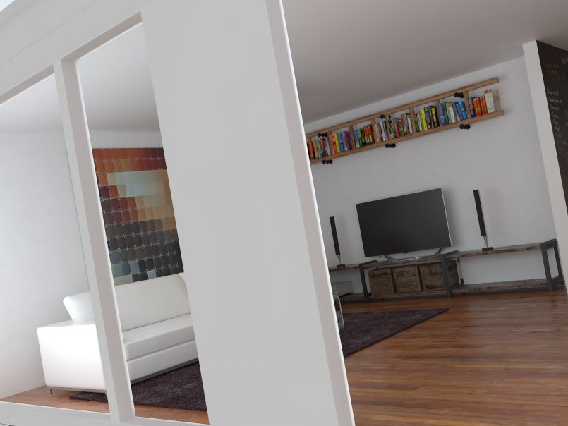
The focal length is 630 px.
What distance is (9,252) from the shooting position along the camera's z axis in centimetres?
600

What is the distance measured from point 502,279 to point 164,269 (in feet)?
12.8

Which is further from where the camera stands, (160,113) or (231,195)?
(160,113)

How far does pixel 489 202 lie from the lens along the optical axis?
7.15 meters

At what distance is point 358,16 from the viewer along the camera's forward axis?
177 inches

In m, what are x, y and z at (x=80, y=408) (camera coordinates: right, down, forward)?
(-1.56, 1.50, 4.79)

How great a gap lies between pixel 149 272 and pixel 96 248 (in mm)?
3648

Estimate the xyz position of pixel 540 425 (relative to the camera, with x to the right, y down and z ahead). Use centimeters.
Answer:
(117, 97, 284)

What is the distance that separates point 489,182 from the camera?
7.12 metres

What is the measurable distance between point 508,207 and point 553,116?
1.23 metres

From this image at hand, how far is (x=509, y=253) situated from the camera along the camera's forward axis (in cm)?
705

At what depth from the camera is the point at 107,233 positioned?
6818 millimetres

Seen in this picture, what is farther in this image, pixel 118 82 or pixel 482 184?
pixel 482 184

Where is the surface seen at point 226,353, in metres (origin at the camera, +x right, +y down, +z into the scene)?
(-0.27, 0.65, 2.89)

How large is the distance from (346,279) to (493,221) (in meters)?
2.25

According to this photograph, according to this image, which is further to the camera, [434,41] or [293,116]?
[434,41]

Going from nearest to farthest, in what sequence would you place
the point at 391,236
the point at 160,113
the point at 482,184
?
the point at 160,113
the point at 482,184
the point at 391,236

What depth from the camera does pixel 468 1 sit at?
15.1ft

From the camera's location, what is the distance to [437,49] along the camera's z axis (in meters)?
5.81

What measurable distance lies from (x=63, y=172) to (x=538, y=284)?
16.7ft

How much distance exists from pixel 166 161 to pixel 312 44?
237cm

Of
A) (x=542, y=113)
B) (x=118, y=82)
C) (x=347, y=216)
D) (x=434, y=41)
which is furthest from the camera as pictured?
(x=347, y=216)

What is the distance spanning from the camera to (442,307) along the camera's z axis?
658 cm
